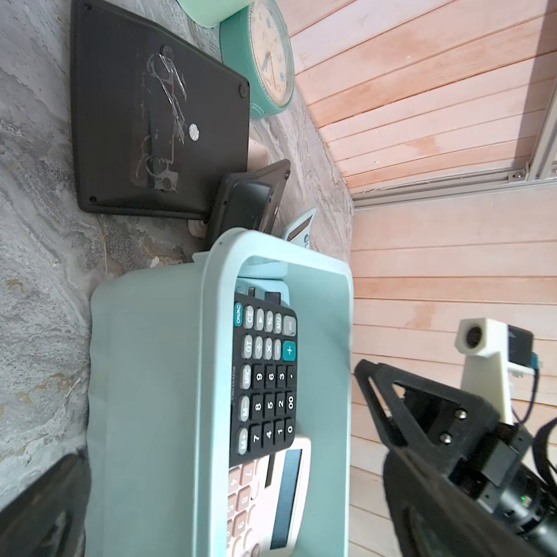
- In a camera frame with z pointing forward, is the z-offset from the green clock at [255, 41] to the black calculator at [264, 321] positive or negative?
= negative
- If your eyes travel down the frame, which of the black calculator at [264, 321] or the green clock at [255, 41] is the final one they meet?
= the black calculator
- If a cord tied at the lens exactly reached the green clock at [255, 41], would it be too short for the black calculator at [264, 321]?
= no
